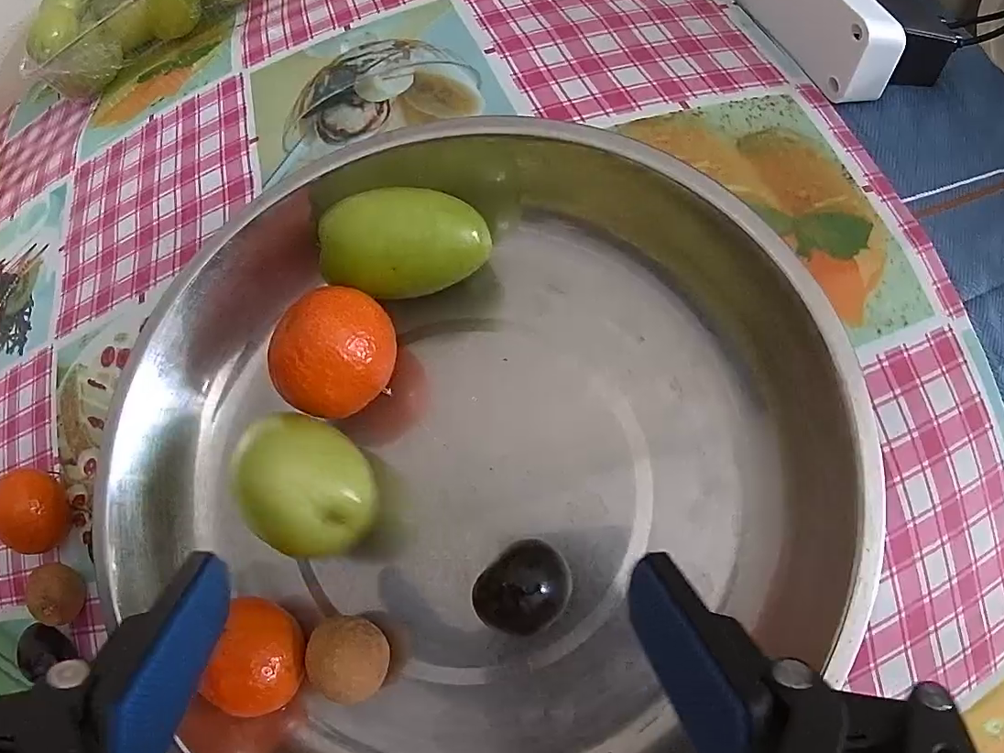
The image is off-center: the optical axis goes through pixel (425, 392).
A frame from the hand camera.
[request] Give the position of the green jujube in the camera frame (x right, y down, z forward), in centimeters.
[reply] [-0.7, -4.9, 16.4]
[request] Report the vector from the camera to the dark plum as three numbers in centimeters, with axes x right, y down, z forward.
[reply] [2.4, 4.5, 13.6]
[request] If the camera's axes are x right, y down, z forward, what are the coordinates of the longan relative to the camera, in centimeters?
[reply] [-2.1, 7.0, 14.4]
